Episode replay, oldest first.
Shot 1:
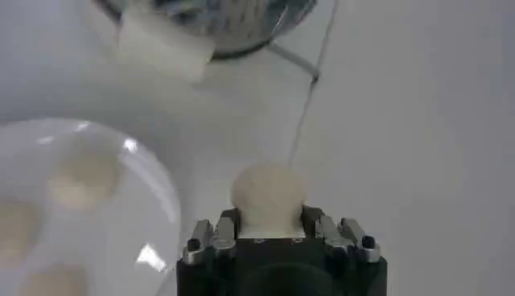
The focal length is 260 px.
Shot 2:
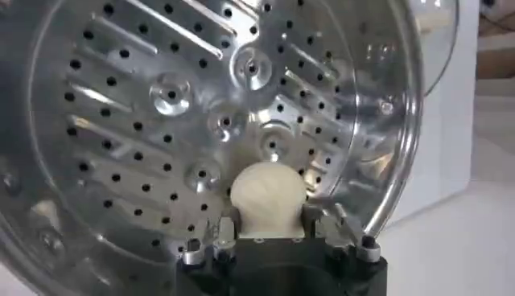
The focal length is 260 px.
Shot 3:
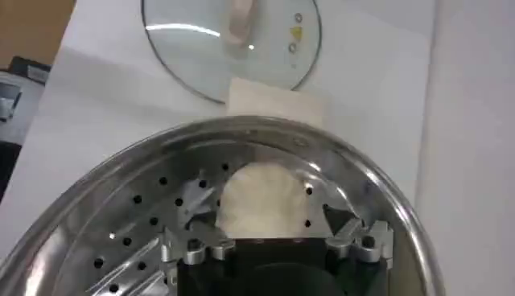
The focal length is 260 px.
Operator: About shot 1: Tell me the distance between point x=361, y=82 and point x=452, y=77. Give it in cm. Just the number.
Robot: 40.3
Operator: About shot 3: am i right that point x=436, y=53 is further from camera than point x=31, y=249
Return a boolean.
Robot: True
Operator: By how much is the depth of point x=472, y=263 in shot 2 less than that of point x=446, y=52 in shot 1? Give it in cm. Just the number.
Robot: 36.1
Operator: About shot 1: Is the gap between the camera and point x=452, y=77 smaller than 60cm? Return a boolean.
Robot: False
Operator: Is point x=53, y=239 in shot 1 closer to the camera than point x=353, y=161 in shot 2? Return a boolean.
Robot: False
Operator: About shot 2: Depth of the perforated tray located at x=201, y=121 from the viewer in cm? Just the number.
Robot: 22.4
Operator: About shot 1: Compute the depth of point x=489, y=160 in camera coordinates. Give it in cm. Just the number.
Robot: 92.9
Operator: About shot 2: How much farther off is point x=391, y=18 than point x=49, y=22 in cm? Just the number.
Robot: 2.8
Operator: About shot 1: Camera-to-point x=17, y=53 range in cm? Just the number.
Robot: 34.0
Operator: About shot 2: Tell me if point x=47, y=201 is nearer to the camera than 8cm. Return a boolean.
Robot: False
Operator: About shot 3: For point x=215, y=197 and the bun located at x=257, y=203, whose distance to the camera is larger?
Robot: point x=215, y=197
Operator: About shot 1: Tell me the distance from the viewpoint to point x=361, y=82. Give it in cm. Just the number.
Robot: 63.4
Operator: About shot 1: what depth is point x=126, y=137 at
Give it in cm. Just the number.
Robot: 37.3
